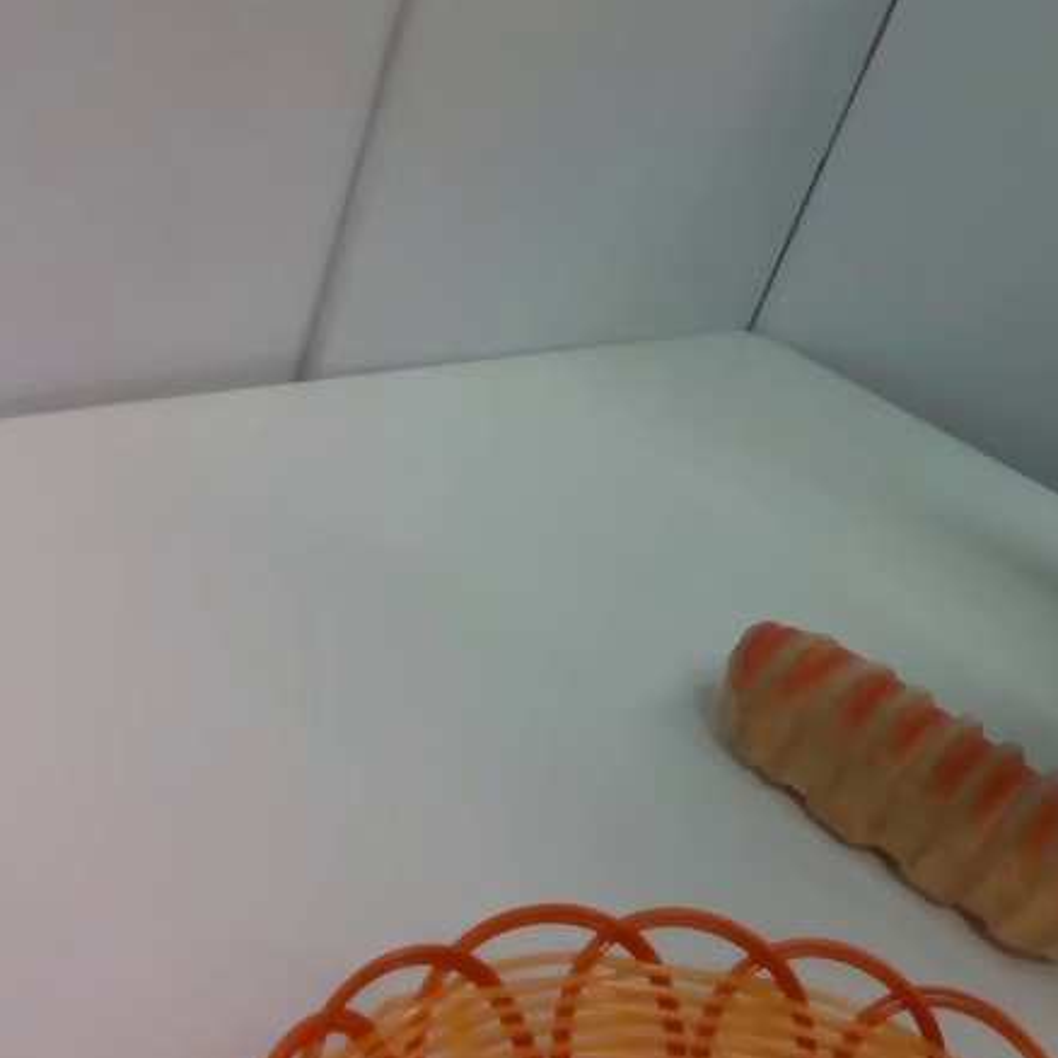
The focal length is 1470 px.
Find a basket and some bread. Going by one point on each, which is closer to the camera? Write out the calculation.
Basket: at (648, 1054), depth ≈ 30.3 cm
Bread: at (991, 836), depth ≈ 42.8 cm
Compare the depths: 30.3 < 42.8
Closer to the camera: basket
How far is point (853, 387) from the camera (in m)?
0.933
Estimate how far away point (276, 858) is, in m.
0.349
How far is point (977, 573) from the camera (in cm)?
71.3
